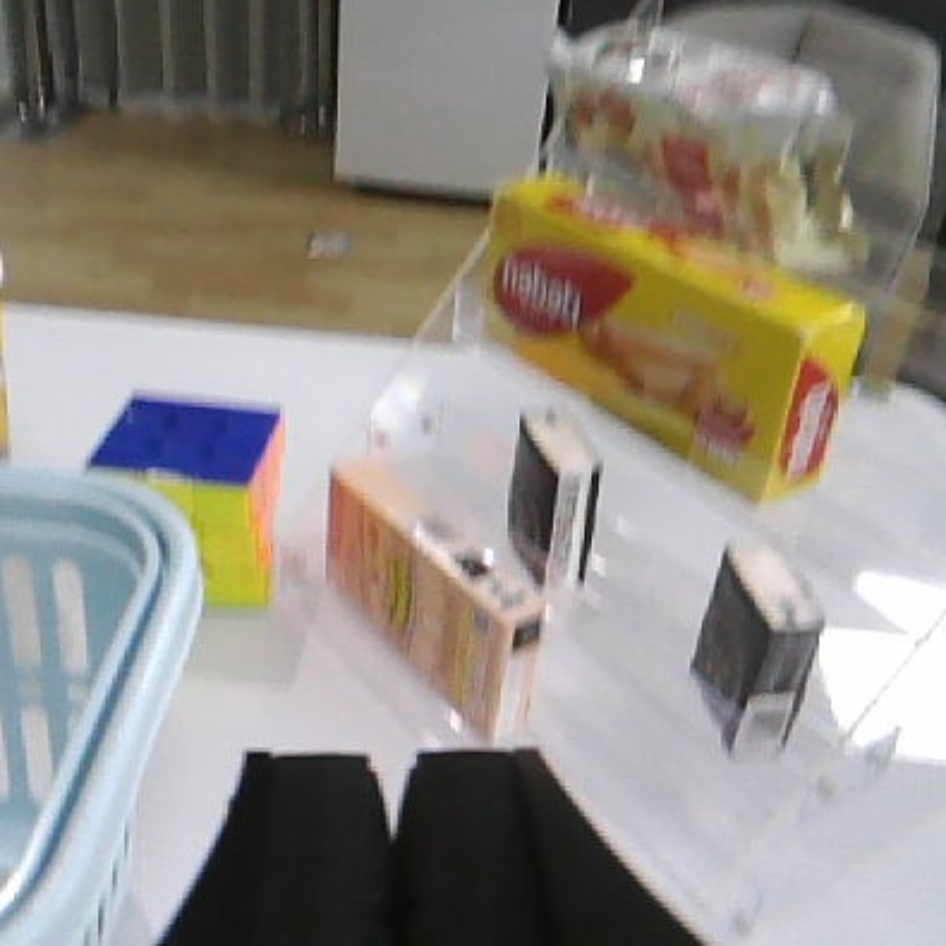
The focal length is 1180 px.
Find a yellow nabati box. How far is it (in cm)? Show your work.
Location: (722, 355)
Opposite edges: (623, 417), (697, 240)
Size in the image = √((697 - 623)² + (417 - 240)²) = 192 px
Actual size ≈ 8.5 cm
Depth = focal length · actual size / size in the image = 1180 · 8.5 / 192 = 52.2 cm
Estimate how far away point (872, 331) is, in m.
0.497
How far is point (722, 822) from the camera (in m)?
0.554
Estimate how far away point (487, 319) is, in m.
0.618
